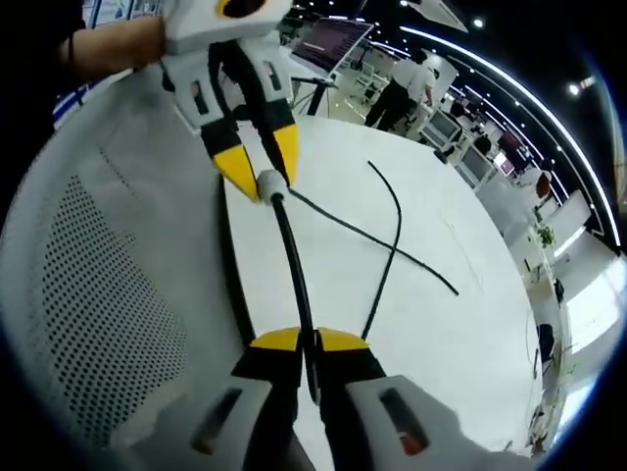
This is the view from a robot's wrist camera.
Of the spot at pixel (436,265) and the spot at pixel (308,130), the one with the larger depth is the spot at pixel (308,130).
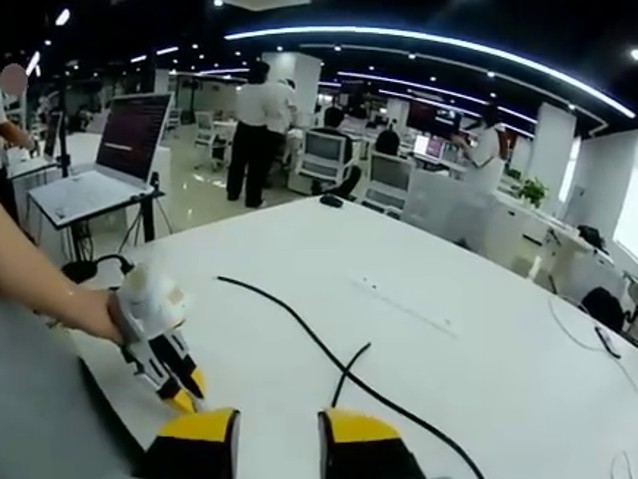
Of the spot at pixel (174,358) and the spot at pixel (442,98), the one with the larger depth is the spot at pixel (442,98).
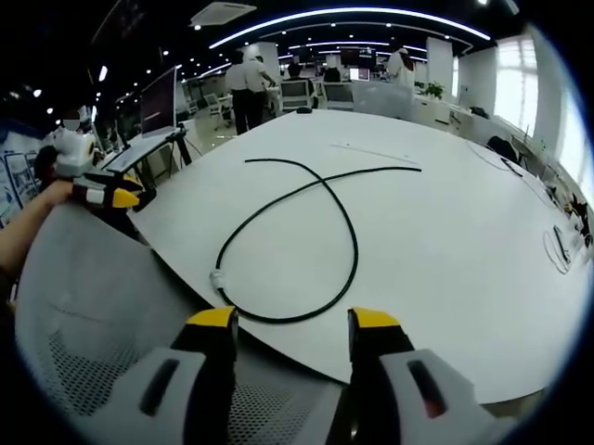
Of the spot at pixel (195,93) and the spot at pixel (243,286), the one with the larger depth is the spot at pixel (195,93).
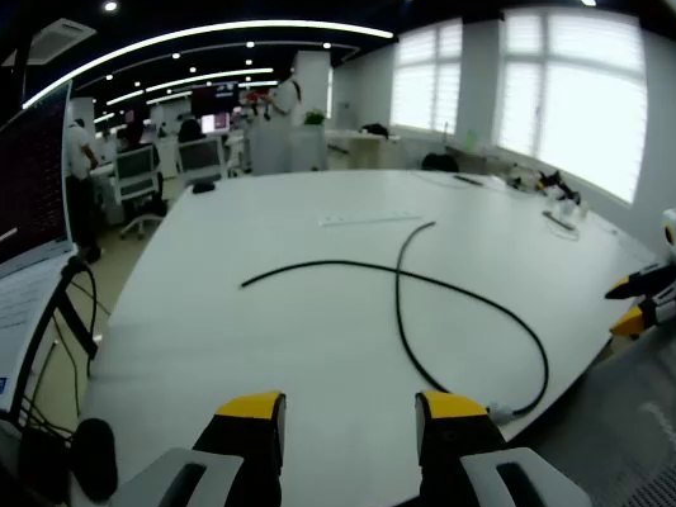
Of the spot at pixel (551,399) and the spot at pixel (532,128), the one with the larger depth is the spot at pixel (532,128).
